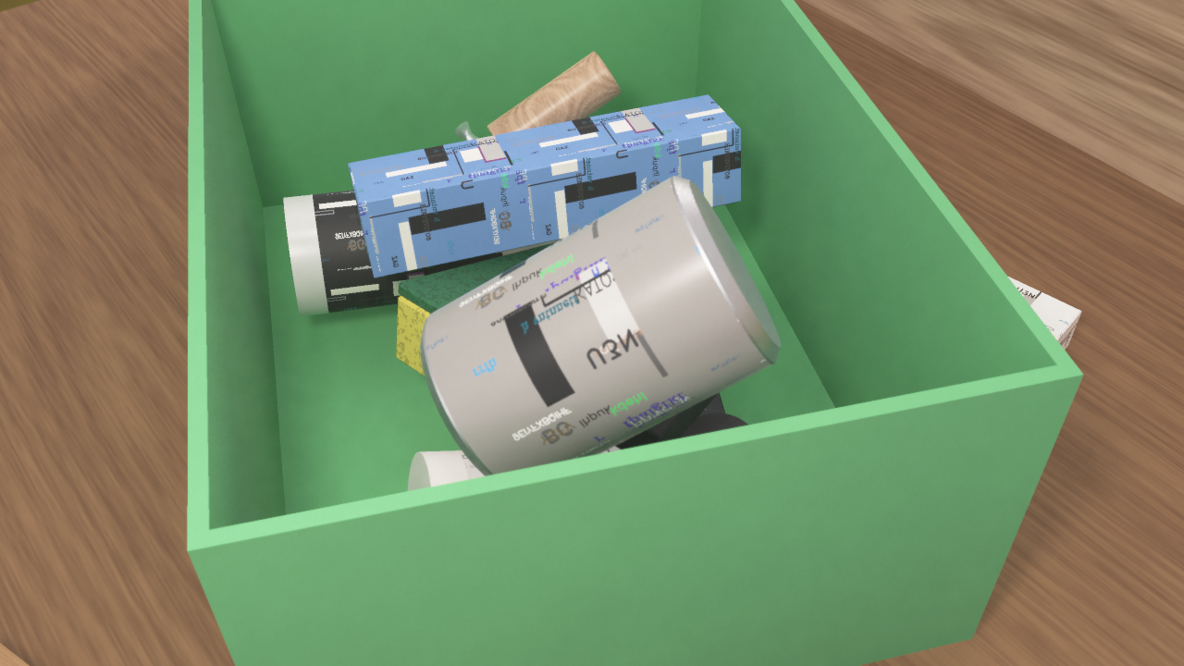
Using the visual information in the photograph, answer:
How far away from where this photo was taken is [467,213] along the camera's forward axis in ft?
1.77

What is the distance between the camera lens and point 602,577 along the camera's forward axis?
0.41 meters

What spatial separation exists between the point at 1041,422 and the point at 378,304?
0.35m

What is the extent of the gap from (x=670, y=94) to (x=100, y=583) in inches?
17.63

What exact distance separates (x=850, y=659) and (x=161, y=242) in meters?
0.48

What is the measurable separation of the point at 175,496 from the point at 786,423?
1.106 ft

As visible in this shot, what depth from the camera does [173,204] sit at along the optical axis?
0.74 metres

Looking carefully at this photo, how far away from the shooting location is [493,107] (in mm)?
730

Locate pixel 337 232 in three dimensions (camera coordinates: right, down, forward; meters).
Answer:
(-0.131, -0.052, 0.595)

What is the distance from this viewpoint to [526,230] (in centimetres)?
55.5

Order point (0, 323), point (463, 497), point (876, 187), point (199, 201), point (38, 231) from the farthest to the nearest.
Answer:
point (38, 231) → point (0, 323) → point (876, 187) → point (199, 201) → point (463, 497)

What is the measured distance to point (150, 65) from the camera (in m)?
0.87

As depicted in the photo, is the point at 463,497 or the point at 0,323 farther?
the point at 0,323

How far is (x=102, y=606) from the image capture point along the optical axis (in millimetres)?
529

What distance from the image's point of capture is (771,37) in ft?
2.00

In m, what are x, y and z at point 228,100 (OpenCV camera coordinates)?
(-0.200, -0.128, 0.636)

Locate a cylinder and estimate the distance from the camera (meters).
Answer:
[562,98], 0.606 meters

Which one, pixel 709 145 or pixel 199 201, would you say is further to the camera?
pixel 709 145
